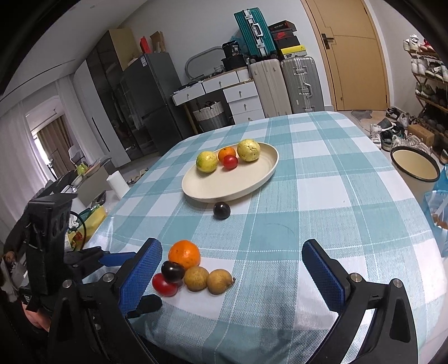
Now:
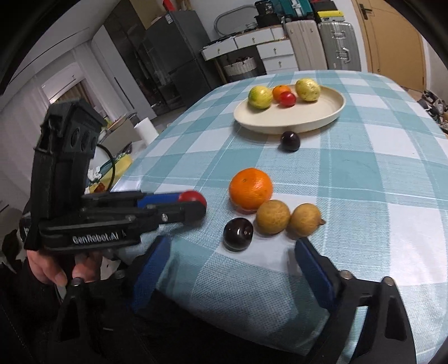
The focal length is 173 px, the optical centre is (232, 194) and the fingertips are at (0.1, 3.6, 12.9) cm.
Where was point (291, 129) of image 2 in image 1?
[223, 200]
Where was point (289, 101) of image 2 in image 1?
[230, 165]
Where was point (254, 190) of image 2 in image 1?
[182, 259]
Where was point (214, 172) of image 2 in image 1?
[164, 237]
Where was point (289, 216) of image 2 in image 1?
[206, 278]
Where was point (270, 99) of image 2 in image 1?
[214, 163]
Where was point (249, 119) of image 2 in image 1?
[194, 187]
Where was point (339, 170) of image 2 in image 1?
[258, 235]
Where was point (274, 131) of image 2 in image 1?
[210, 201]
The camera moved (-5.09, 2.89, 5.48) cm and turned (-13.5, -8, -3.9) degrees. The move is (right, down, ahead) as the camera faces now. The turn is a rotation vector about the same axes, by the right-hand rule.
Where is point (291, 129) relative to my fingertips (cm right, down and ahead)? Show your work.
Match in image 1: (223, 200)
Lens distortion: too large to triangulate
Depth: about 19.5 cm
Right of the camera: about 7.4 cm
Down from the camera: about -8.0 cm
From the fingertips = (right, down, depth) - fingertips = (7.4, -8.0, 19.5) - (0.1, 3.6, 12.9) = (7.3, -11.6, 6.6) cm
Would the fingertips close on that exact spot? no
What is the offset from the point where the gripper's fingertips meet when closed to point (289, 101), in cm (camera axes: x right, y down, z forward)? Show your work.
Match in image 1: (230, 165)
Lens distortion: too large to triangulate
Depth: about 26.2 cm
Right of the camera: about 10.1 cm
Down from the camera: about -16.4 cm
From the fingertips = (right, down, depth) - fingertips = (10.1, -16.4, 26.2) - (0.1, 3.6, 12.9) = (10.0, -20.0, 13.3) cm
Would the fingertips close on that exact spot? no
